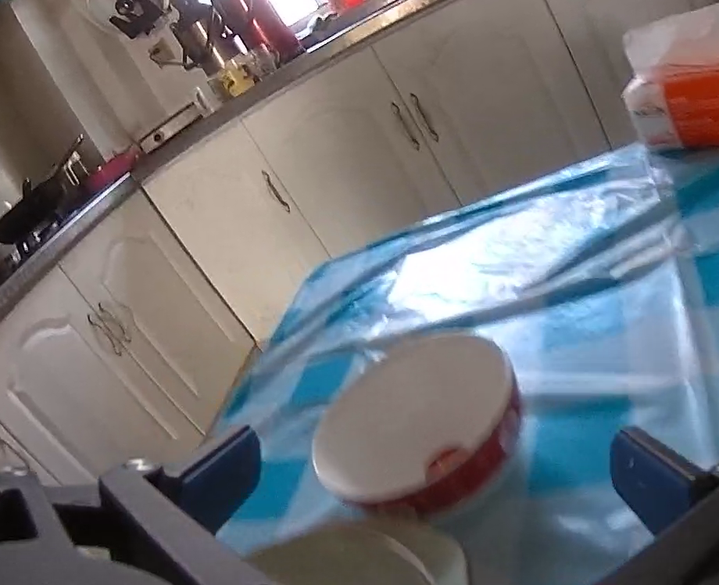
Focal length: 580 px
Ranking the surface at (x=147, y=235) and the surface at (x=541, y=64) by distance from the camera, which comes out farther?
Answer:
surface at (x=147, y=235)
Ranking the surface at (x=68, y=288) and the surface at (x=663, y=92) by distance from the camera, which comes out farther?
Answer:
surface at (x=68, y=288)
Ranking the surface at (x=8, y=123) and the surface at (x=541, y=401) by distance from the camera, which comes out farther?
Answer:
surface at (x=8, y=123)
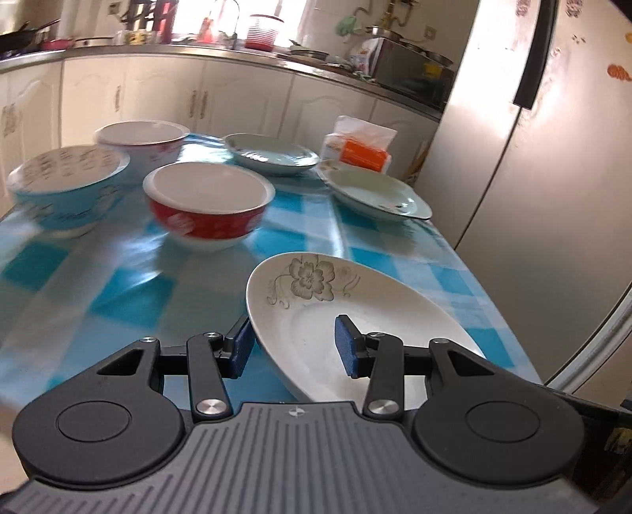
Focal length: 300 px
Ranking the surface at (x=213, y=189) and the surface at (x=512, y=161) by distance from the camera, which comes out farther?
Answer:
surface at (x=512, y=161)
Ranking the surface at (x=486, y=369) and the surface at (x=520, y=246) by distance from the camera, which comes out farther?
Answer:
surface at (x=520, y=246)
Ranking the surface at (x=146, y=246) and the surface at (x=293, y=34) by distance from the camera, which comes out farther?
Answer:
surface at (x=293, y=34)
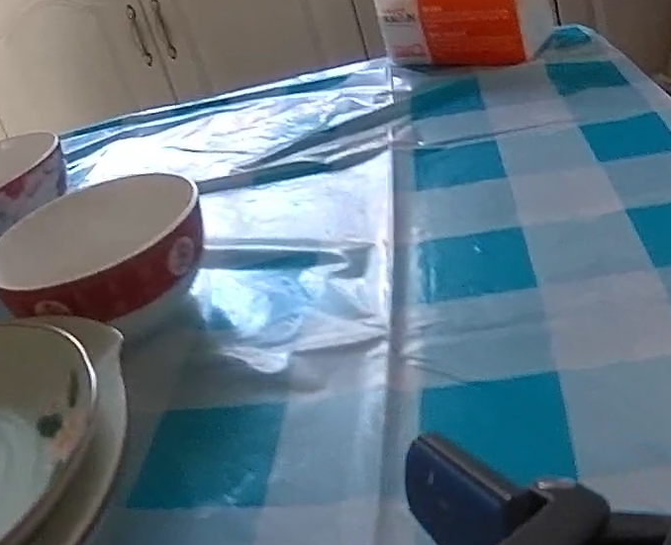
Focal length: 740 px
Ranking the surface at (x=463, y=414) and the surface at (x=582, y=172) by distance from the camera, which comes out farther?
Answer:
surface at (x=582, y=172)
Ranking the surface at (x=143, y=53) and the surface at (x=422, y=277) by distance from the camera, which comes out farther?
Answer:
surface at (x=143, y=53)
Ranking the surface at (x=98, y=239) and the surface at (x=204, y=75) by distance from the camera, which comes out farther?
Answer:
surface at (x=204, y=75)
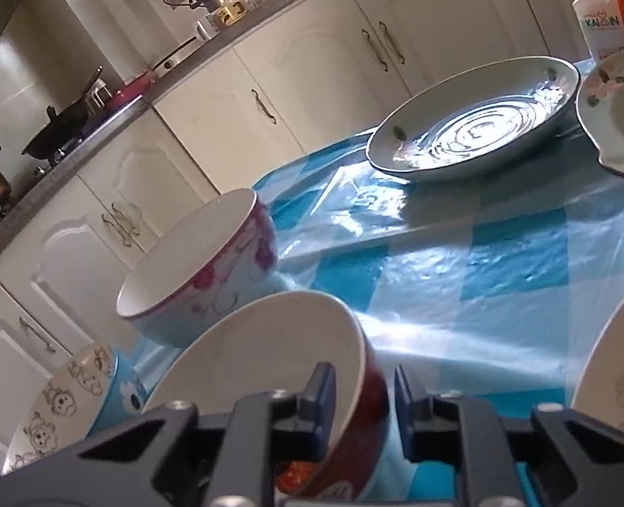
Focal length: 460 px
Ranking the surface at (x=196, y=359) and the surface at (x=340, y=246) by distance from the camera, which comes out farther?
Answer:
surface at (x=340, y=246)
Ranking the surface at (x=147, y=67) and the surface at (x=195, y=98) by distance from the camera, which comes out farther?
Answer:
surface at (x=147, y=67)
Ranking the surface at (x=442, y=308) and the surface at (x=509, y=350) by distance from the camera, which comes out farther?
Answer:
surface at (x=442, y=308)
